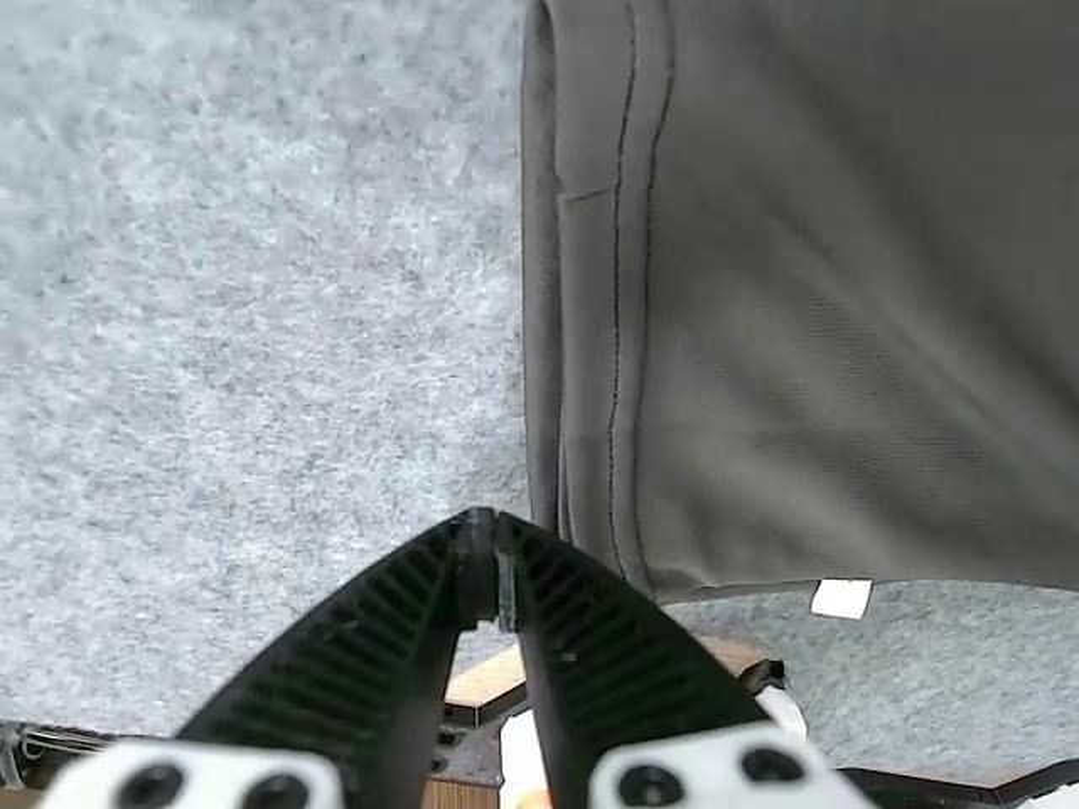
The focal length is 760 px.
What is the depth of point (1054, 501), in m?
0.21
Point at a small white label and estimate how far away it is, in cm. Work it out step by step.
Position in the image: (838, 597)
Edges: (811, 600), (869, 600)
Apparent size = 869 - 811 = 58 px
Physical size ≈ 1.8 cm
Distance from the camera = focal length × physical size / apparent size = 760 × 1.8 / 58 = 23.6 cm
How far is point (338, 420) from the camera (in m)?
0.18
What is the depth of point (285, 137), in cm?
14.3
